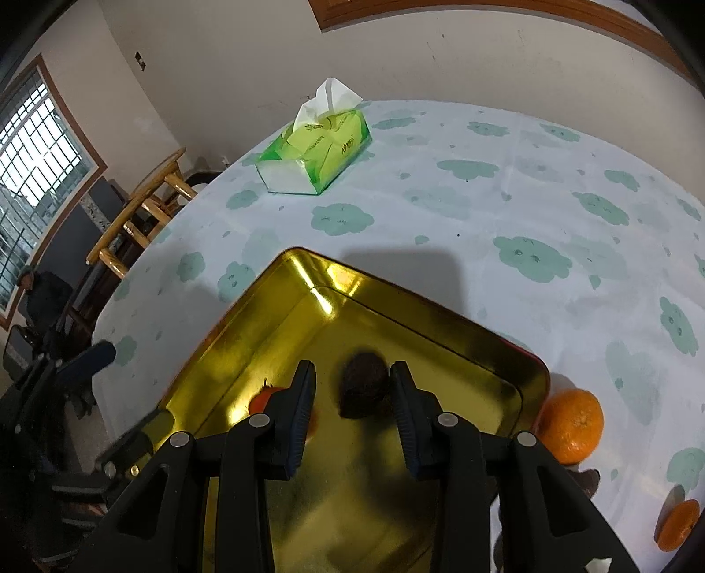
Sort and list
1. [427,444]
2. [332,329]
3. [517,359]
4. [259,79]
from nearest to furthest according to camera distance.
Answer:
[427,444], [517,359], [332,329], [259,79]

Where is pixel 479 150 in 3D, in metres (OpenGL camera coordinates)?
(0.155, 0.181, -0.264)

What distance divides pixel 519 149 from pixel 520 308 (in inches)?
9.12

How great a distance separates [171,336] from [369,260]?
0.221 meters

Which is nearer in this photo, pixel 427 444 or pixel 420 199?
pixel 427 444

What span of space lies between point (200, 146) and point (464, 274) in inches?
90.04

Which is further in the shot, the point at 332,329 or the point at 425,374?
the point at 332,329

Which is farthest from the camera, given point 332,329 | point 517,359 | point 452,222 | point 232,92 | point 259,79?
point 232,92

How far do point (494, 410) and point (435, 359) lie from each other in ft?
0.160

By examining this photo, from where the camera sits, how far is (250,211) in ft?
1.055

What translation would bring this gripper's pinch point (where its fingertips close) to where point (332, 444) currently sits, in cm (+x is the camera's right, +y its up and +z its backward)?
(-1.3, -5.1, -1.8)

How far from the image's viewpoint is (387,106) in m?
0.414

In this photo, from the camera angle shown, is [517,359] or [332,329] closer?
[517,359]

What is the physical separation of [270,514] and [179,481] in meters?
0.122

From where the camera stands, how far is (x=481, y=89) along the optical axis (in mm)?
448

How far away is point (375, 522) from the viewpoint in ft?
0.372

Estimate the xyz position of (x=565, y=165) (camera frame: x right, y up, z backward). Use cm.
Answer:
(25.3, 15.8, -21.5)

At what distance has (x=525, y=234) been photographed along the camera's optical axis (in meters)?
0.186

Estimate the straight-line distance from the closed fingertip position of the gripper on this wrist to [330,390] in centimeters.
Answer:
4.5

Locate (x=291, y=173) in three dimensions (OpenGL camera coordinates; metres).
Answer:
(-0.068, 0.144, -0.280)

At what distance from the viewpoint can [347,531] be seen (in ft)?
0.372

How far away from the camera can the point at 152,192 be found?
61.8cm

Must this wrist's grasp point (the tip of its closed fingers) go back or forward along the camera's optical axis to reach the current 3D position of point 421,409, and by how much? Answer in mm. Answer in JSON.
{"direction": "back", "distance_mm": 45}

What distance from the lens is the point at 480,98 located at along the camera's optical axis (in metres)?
0.470

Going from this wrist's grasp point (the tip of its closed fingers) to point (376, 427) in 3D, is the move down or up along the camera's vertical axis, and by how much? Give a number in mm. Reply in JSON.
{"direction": "down", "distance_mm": 38}

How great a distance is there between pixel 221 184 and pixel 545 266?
49.2 centimetres

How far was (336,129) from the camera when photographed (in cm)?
28.4
